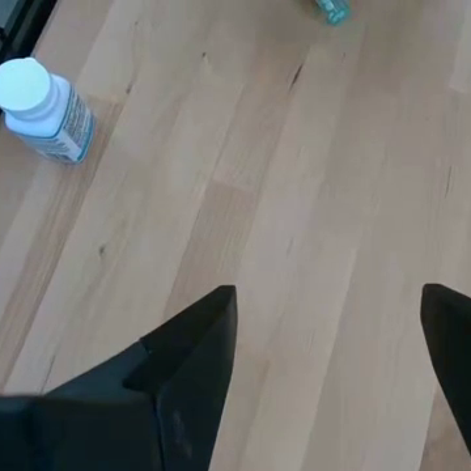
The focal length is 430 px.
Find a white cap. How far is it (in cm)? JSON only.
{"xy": [22, 79], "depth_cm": 29.2}
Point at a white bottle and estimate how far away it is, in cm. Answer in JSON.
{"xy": [39, 102], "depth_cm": 29.0}
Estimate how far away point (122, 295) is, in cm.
34.8
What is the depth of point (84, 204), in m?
0.36
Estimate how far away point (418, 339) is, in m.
0.36
